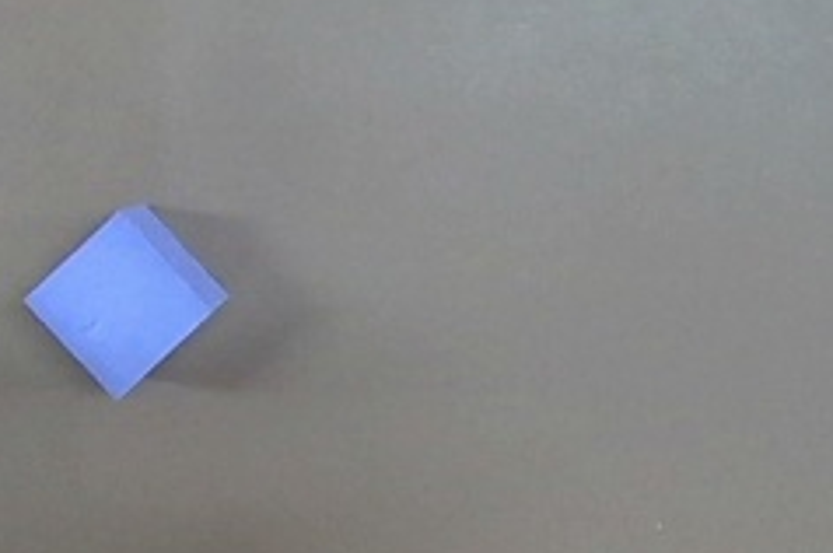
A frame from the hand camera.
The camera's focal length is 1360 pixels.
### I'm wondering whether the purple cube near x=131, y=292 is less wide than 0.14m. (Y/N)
Y.

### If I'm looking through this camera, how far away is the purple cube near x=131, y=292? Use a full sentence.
The depth of the purple cube near x=131, y=292 is 59.1cm.

